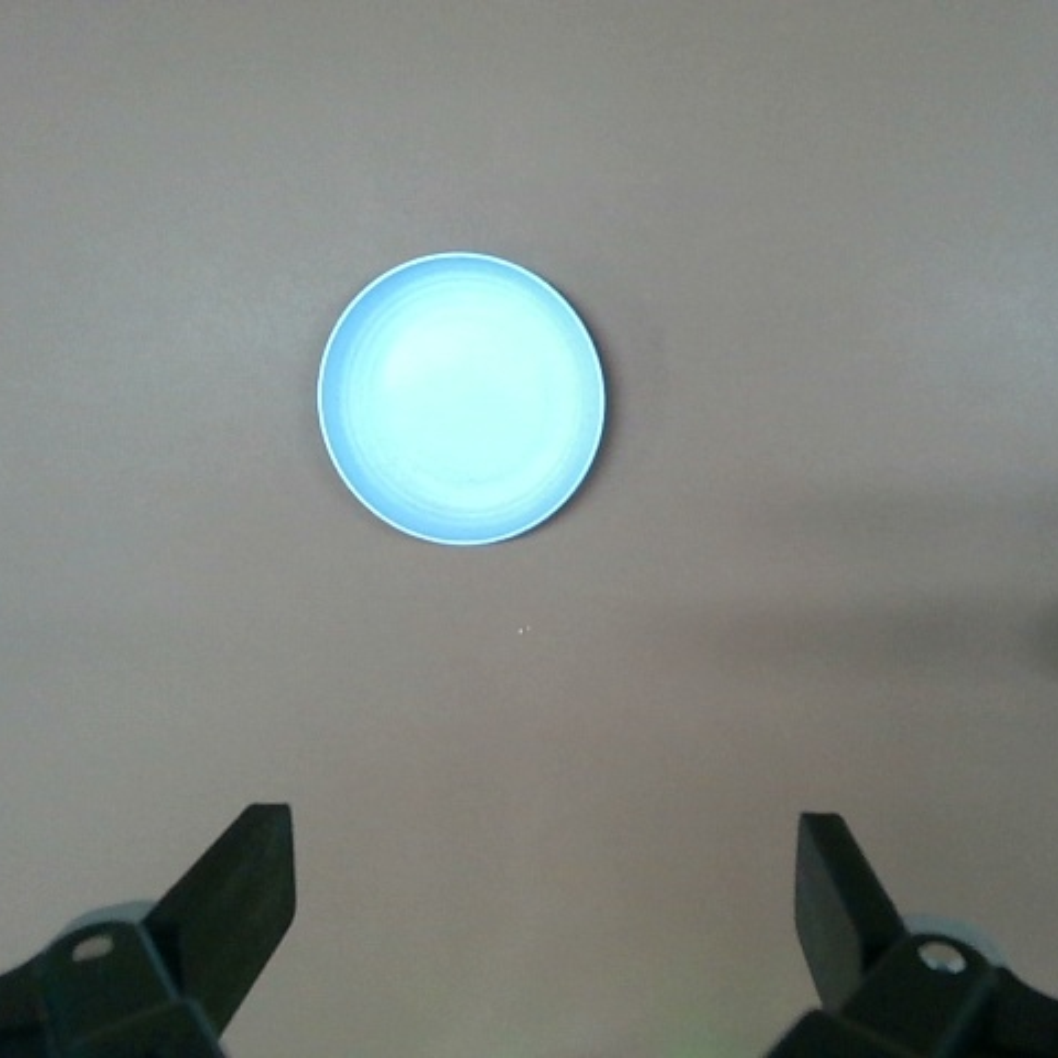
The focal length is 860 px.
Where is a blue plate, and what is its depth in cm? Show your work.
Location: (463, 397)
Endpoints: (461, 254), (461, 543)
Size in pixels = 543 - 254 = 289 px
Real size ~ 19.8 cm
Depth = focal length * real size / size in pixels = 860 * 19.8 / 289 = 58.9 cm
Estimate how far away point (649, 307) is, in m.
0.60
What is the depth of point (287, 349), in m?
0.61
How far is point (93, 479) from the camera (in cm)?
63.1
